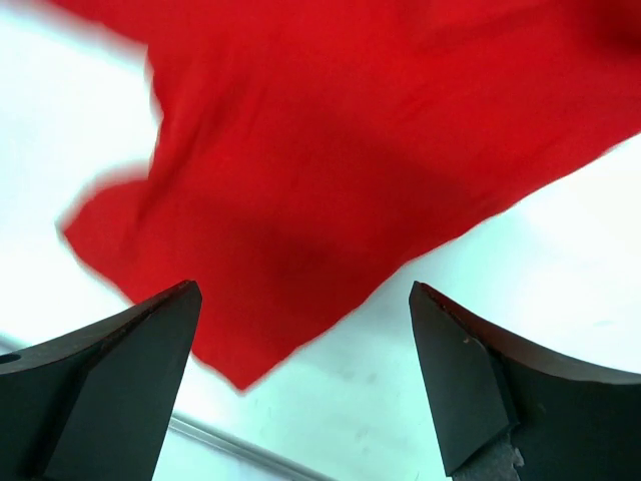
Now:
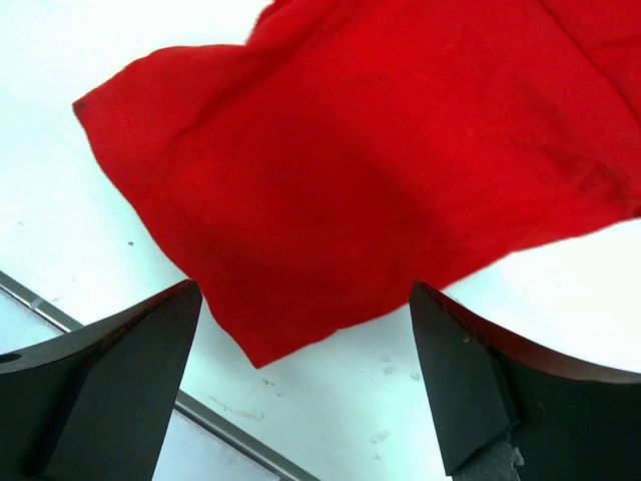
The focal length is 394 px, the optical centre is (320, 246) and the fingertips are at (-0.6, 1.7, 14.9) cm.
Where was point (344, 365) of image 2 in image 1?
[326, 374]
